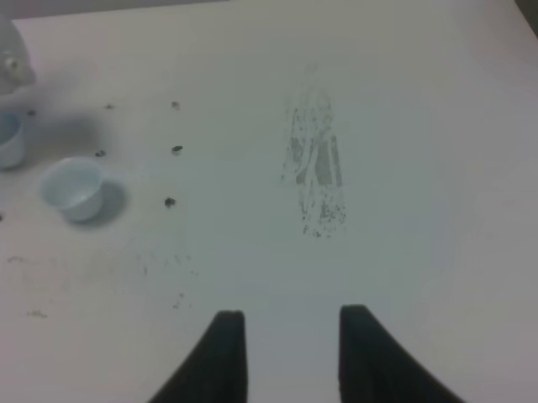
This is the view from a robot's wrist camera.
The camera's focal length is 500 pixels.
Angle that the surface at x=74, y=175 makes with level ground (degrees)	59°
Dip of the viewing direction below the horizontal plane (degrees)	51°
